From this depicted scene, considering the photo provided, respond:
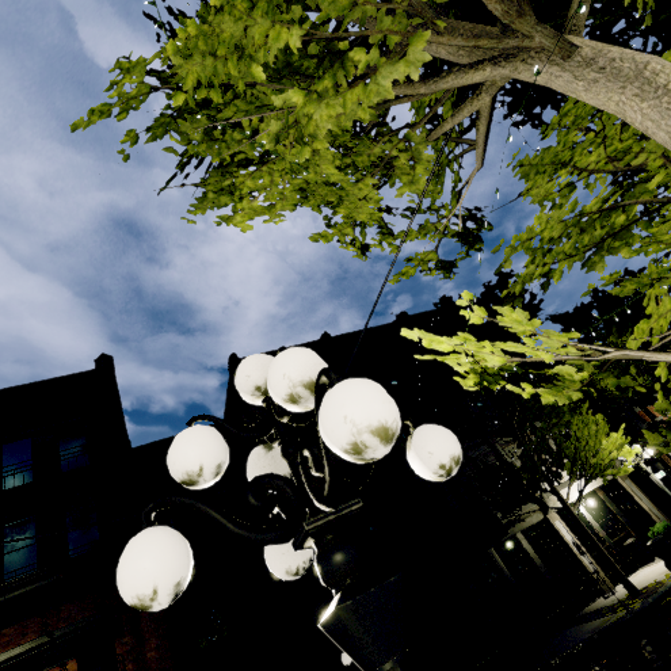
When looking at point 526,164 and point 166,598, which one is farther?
point 526,164

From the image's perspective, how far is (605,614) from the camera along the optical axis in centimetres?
1515

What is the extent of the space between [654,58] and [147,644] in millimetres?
16388

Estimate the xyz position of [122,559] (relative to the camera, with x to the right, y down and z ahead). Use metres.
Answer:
(-0.71, 0.74, 1.44)

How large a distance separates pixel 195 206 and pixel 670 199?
3.79 meters

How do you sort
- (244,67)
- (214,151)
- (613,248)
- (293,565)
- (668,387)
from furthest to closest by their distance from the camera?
(668,387)
(214,151)
(613,248)
(244,67)
(293,565)

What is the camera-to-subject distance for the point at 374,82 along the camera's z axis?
7.89 ft

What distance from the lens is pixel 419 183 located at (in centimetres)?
394

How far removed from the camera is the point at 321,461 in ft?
5.45

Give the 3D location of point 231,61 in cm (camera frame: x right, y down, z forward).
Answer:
(-65, -169, 250)

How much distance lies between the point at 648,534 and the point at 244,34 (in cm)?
2457

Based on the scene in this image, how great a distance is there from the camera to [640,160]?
277 cm

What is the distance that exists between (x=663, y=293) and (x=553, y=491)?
1502 cm

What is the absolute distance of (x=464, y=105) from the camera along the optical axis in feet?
9.94

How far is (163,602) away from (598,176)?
3.43 m

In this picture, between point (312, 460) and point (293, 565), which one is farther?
point (293, 565)

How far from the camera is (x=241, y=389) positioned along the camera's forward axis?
2046 millimetres

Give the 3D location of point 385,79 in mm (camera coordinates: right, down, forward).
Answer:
(276, -1460, 2390)

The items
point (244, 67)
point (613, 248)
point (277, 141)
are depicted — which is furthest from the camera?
point (277, 141)

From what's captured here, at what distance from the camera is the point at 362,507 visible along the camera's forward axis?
185 centimetres

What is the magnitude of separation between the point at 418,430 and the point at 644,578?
19.8 m

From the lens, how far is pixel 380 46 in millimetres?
12652

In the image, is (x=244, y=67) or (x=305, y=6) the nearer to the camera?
(x=244, y=67)
